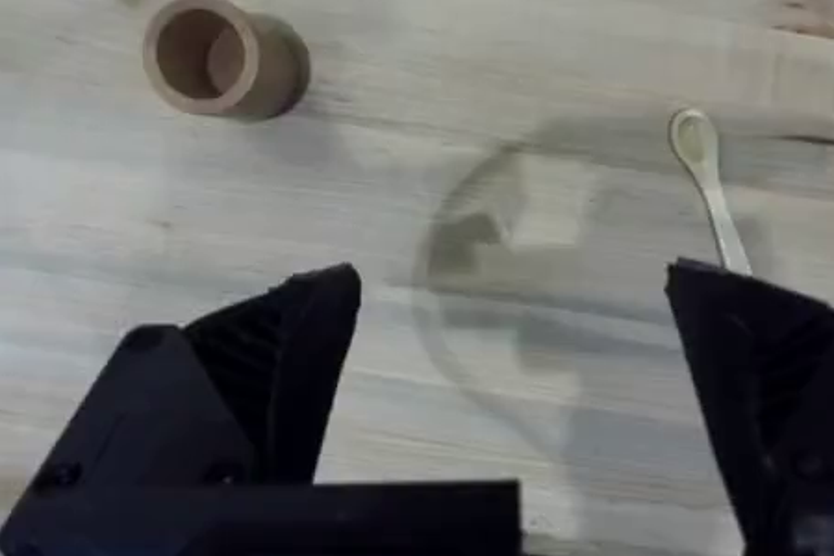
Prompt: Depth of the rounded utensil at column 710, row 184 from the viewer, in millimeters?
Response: about 394 mm

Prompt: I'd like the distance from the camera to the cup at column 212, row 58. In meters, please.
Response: about 0.392 m

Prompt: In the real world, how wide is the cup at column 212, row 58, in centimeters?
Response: about 5.4 cm

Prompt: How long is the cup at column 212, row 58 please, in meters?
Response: about 0.085 m

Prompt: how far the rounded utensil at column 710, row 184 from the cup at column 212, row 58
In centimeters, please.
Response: about 29.8 cm

